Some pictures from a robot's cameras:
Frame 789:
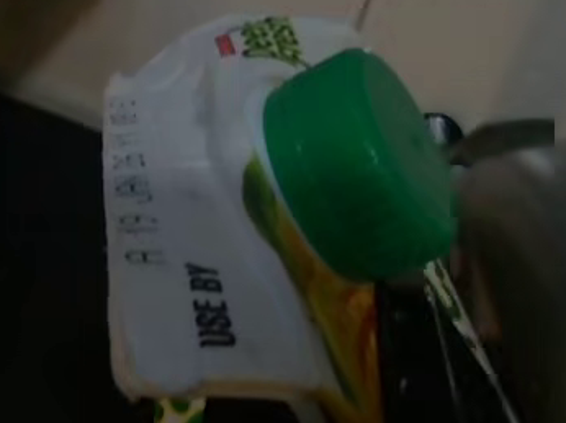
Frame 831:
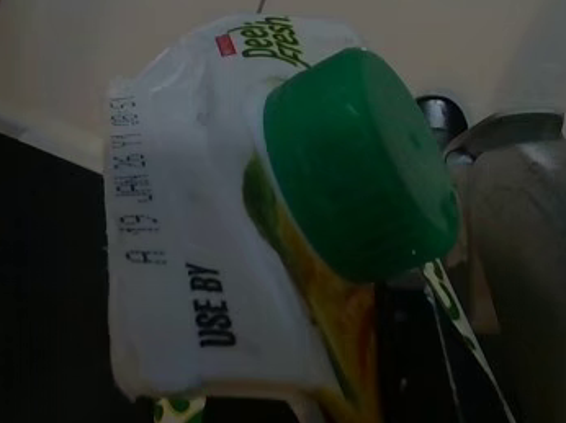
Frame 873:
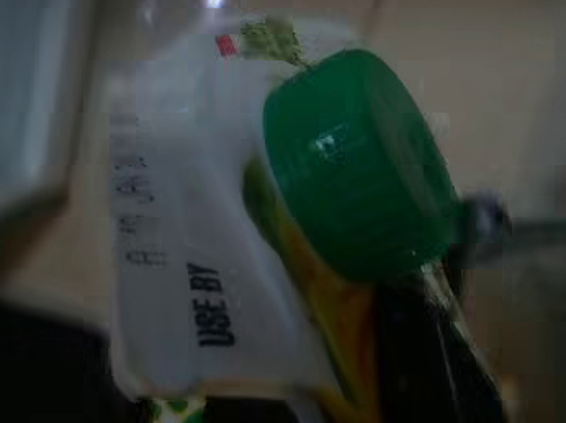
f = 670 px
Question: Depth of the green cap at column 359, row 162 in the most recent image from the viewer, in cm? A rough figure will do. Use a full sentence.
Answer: The estimated depth of the green cap at column 359, row 162 in the most recent image from the camera is 8 centimetres.

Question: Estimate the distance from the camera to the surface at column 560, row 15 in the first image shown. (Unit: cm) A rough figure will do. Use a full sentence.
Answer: The camera's distance to the surface at column 560, row 15 in the first image shown comes out to 61 centimetres.

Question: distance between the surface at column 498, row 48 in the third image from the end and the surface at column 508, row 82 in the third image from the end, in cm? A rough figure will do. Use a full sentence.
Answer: A straight line from the surface at column 498, row 48 in the third image from the end to the surface at column 508, row 82 in the third image from the end would be 3 centimetres long.

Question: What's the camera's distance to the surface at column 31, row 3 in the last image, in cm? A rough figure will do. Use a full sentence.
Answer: The surface at column 31, row 3 in the last image appears at a camera distance of 58 centimetres.

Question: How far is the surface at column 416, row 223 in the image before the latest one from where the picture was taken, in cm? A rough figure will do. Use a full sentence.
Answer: The distance from the camera to the surface at column 416, row 223 in the image before the latest one is 7 centimetres.

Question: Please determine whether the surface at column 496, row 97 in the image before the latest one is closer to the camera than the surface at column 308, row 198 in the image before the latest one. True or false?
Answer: False

